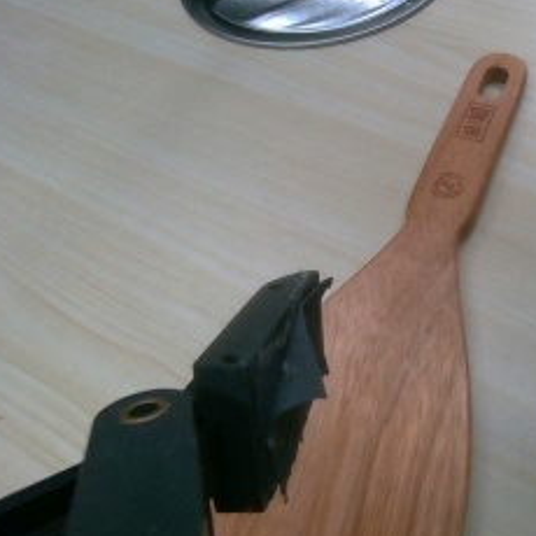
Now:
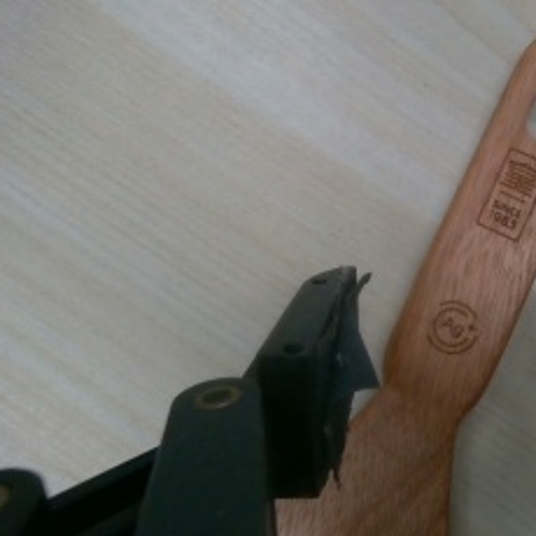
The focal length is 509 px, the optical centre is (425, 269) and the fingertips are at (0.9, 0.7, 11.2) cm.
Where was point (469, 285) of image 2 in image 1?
[455, 164]
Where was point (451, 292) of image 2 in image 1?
[445, 168]
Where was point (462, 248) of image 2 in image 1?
[448, 147]
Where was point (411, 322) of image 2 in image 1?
[421, 188]
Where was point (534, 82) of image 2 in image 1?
[480, 75]
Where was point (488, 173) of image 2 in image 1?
[459, 115]
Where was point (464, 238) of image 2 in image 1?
[448, 143]
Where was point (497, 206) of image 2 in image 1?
[466, 127]
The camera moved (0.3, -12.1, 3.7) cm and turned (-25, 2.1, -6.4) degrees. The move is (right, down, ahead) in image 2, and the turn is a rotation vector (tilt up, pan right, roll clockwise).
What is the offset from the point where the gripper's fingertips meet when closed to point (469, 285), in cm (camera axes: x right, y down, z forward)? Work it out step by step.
Same point in image 1: (455, 164)
Lens distortion: small
Without the rotation = (455, 164) rotated by (25, -2.1, 6.4) degrees = (469, -104)
Shift in y = -104 - 285 = -389 px
Pixels from centre = -104 - 269 = -373 px
Depth = (focal length * move down - pixels from centre * move ahead) / shift = (509 * (-12.1) - (-373) * 3.7) / (-389) = (-6158.9 - (-1380.1)) / (-389) = -4778.8 / (-389) = 12.3 cm
Right of the camera = (x - centre x) * depth / focal length = (469 - 425) * 12.3 / 509 = 1.1 cm
Down from the camera = (y - centre y) * depth / focal length = (285 - 269) * 12.3 / 509 = 0.4 cm
From the fingertips = (right, down, depth) - fingertips = (1.1, 0.4, 12.3) - (0.9, 0.7, 11.2) = (0.2, -0.3, 1.1) cm
If I closed now, would that point be between the fingertips? maybe
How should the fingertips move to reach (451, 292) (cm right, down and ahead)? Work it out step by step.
Same point in image 1: (445, 168)
Lens distortion: small
Without the rotation = (445, 168) rotated by (25, -2.1, 6.4) degrees = (456, -100)
Shift in y = -100 - 292 = -392 px
Pixels from centre = -100 - 269 = -369 px
Depth = (focal length * move down - pixels from centre * move ahead) / shift = (509 * (-12.1) - (-369) * 3.7) / (-392) = (-6158.9 - (-1365.3)) / (-392) = -4793.6 / (-392) = 12.2 cm
Right of the camera = (x - centre x) * depth / focal length = (451 - 425) * 12.2 / 509 = 0.6 cm
Down from the camera = (y - centre y) * depth / focal length = (292 - 269) * 12.2 / 509 = 0.6 cm
From the fingertips = (right, down, depth) - fingertips = (0.6, 0.6, 12.2) - (0.9, 0.7, 11.2) = (-0.3, -0.1, 1.0) cm
If I closed now, would that point be between the fingertips? maybe
